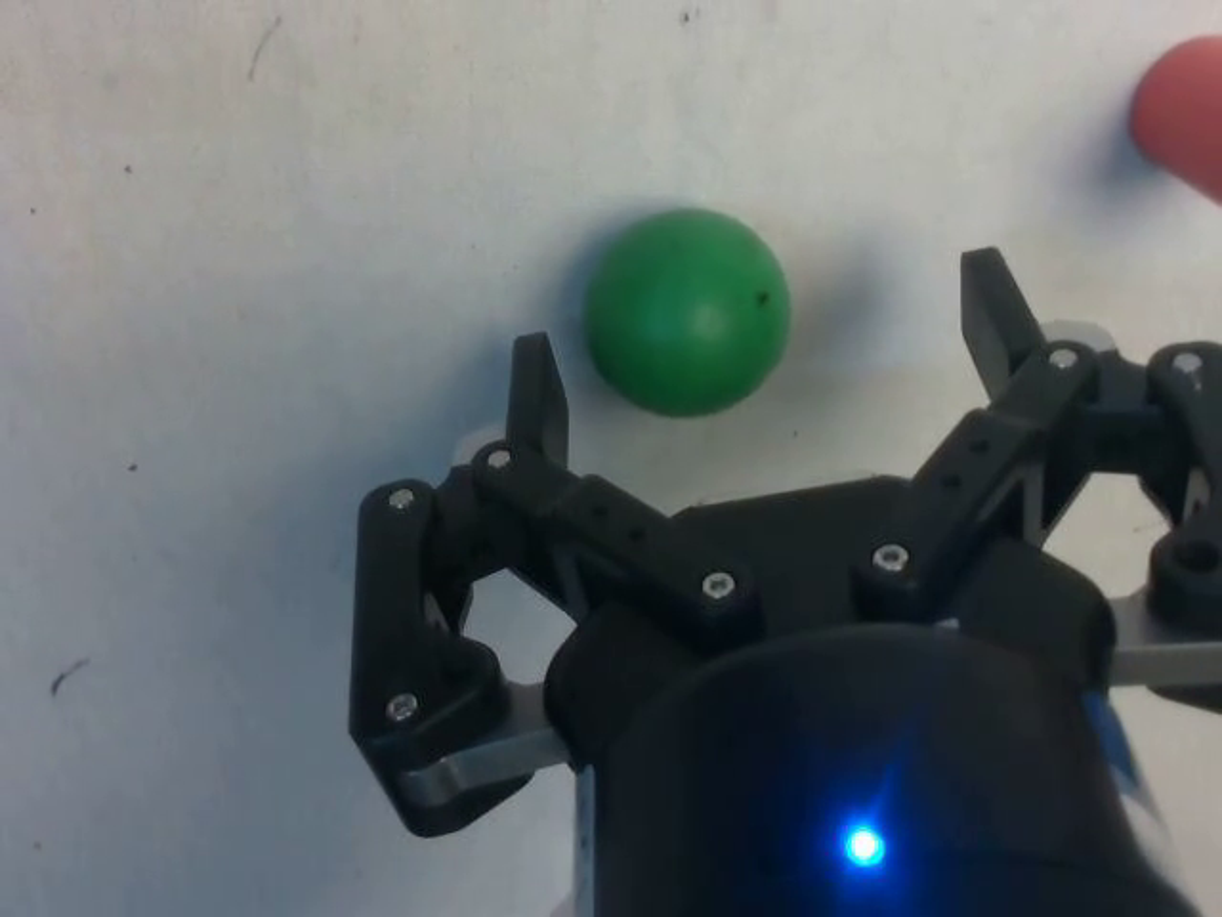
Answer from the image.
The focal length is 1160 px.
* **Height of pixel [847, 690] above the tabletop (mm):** 158
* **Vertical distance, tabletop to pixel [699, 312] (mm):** 35
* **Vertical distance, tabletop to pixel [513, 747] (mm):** 134
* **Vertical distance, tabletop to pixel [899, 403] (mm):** 0
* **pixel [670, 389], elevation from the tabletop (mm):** 36
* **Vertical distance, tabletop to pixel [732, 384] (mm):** 35
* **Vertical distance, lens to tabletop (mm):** 235
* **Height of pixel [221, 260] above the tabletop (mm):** 0
